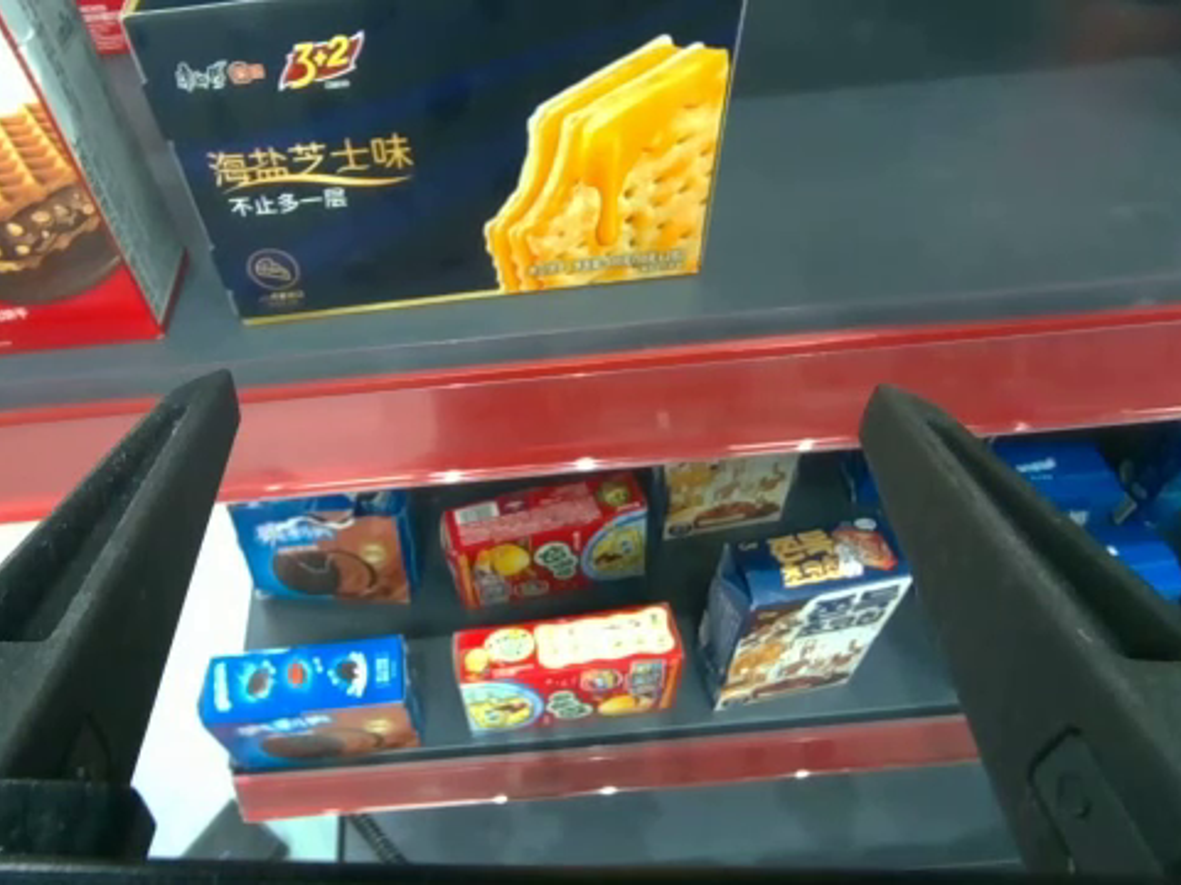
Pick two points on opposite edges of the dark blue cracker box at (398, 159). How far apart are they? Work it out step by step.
True size ~ 15.4 cm
Endpoints: (175, 159), (717, 159)
Size in the image = 717 - 175 = 542 px
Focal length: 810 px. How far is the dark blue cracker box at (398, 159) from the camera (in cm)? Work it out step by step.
Depth = focal length * true size / size in the image = 810 * 15.4 / 542 = 23.0 cm
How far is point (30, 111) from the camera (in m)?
0.201
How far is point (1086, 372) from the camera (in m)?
0.254
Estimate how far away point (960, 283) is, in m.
0.255
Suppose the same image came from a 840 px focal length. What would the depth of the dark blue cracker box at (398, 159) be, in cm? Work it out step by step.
Depth = focal length * true size / size in the image = 840 * 15.4 / 542 = 23.9 cm
